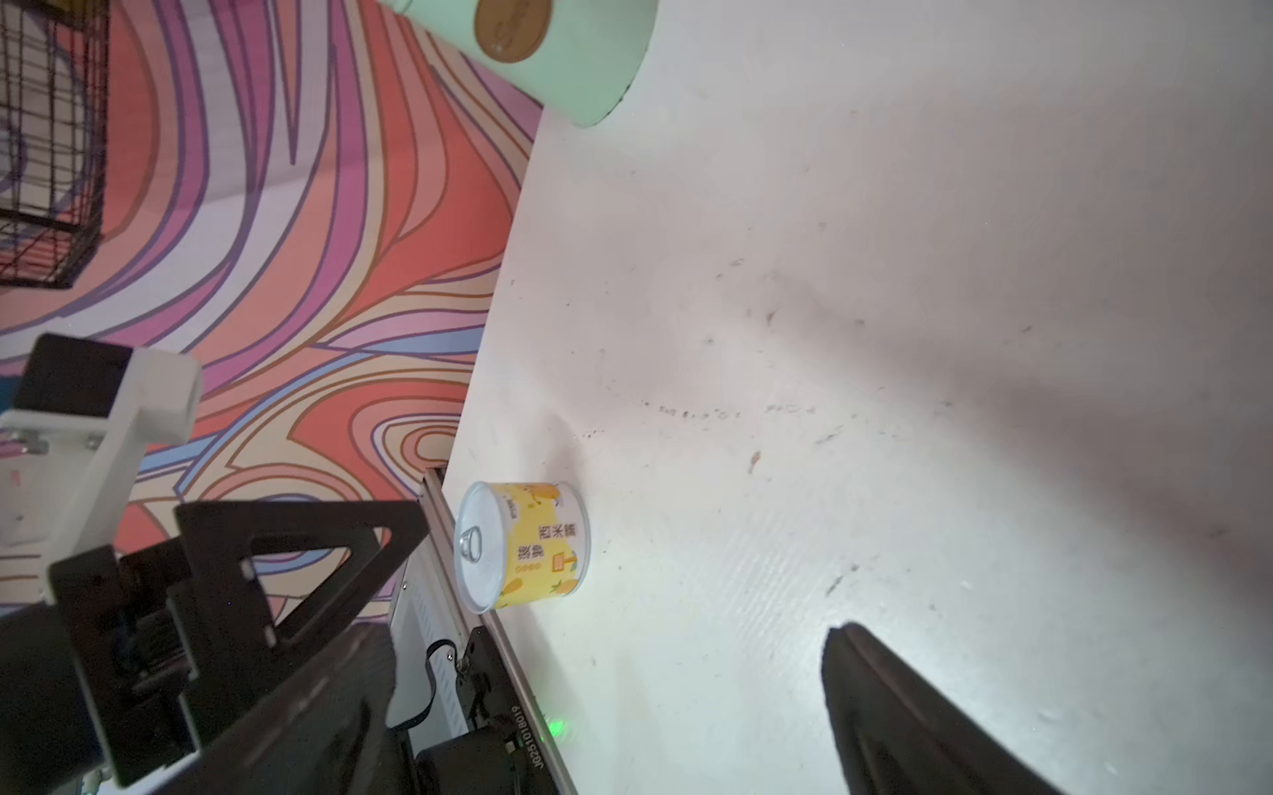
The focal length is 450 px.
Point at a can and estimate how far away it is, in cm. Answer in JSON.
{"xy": [524, 539], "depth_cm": 27.0}
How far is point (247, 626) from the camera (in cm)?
13.9
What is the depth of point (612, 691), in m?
0.269
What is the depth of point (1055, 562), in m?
0.132
